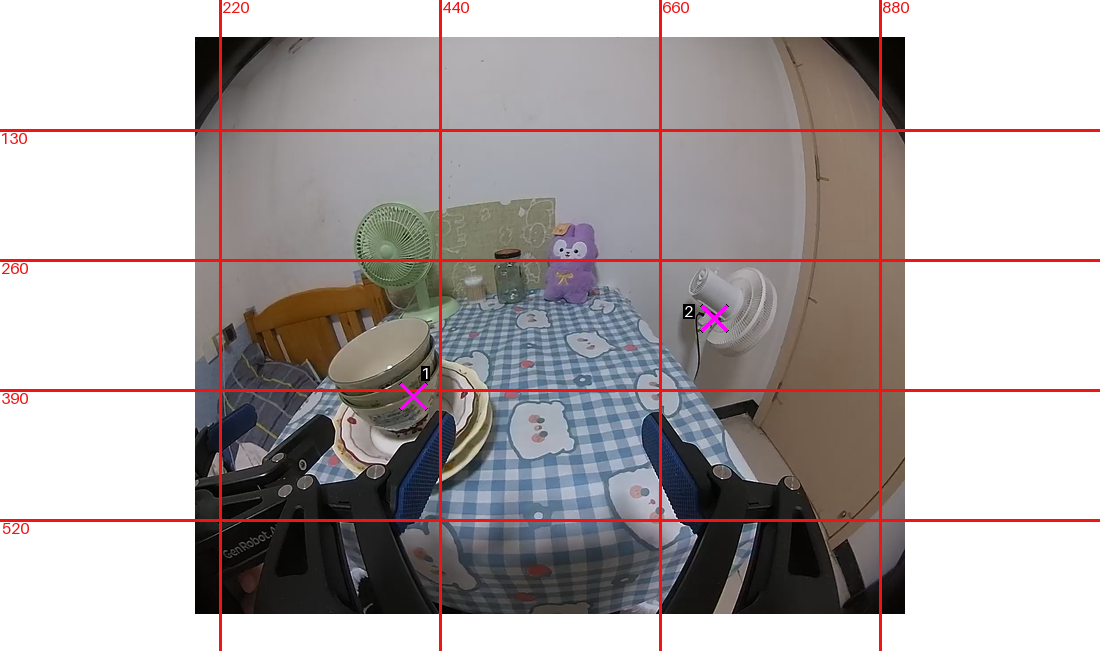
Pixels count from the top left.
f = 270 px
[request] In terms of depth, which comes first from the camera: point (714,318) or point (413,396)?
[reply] point (413,396)
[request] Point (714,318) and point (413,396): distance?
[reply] 79.5 cm
